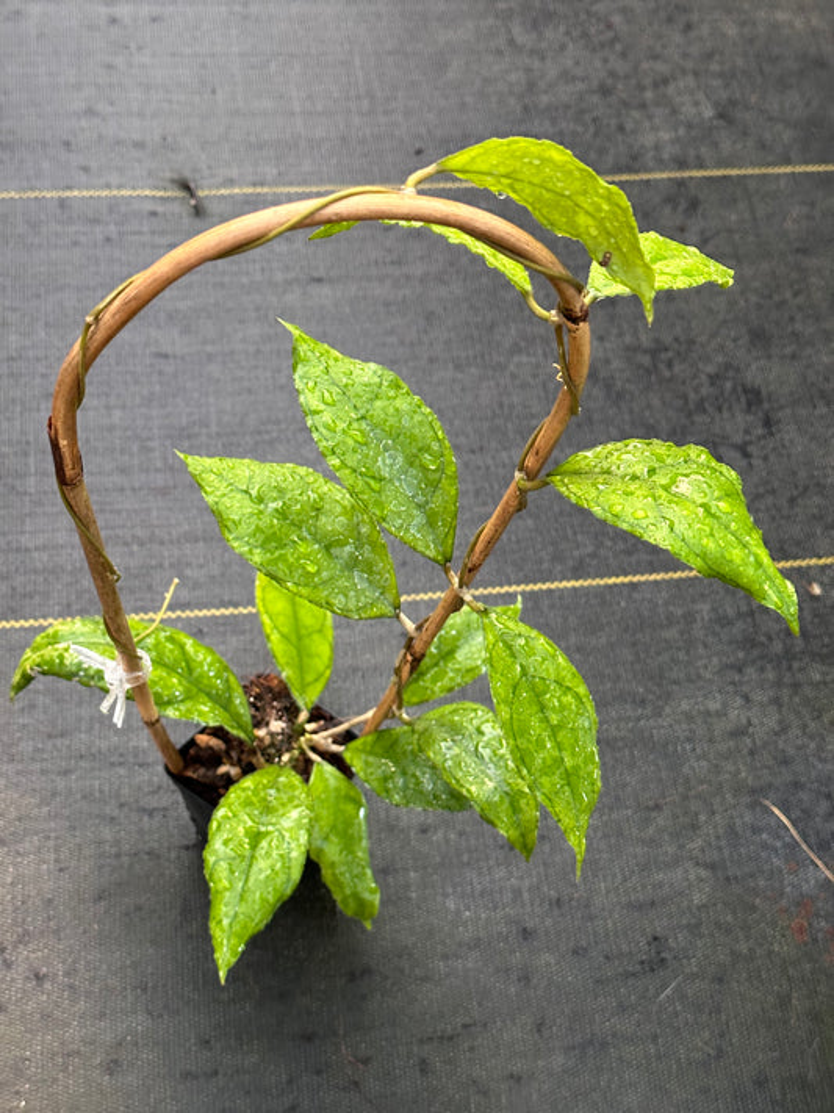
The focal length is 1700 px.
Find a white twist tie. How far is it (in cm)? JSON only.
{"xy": [115, 680], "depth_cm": 73.0}
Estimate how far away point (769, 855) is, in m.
1.017
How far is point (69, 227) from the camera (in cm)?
115.0
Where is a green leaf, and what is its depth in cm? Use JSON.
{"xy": [546, 723], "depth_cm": 63.7}
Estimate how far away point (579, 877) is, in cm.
99.3
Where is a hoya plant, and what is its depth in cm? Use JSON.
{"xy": [355, 558], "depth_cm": 69.5}
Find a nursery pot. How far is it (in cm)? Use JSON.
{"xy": [240, 755], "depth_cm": 88.0}
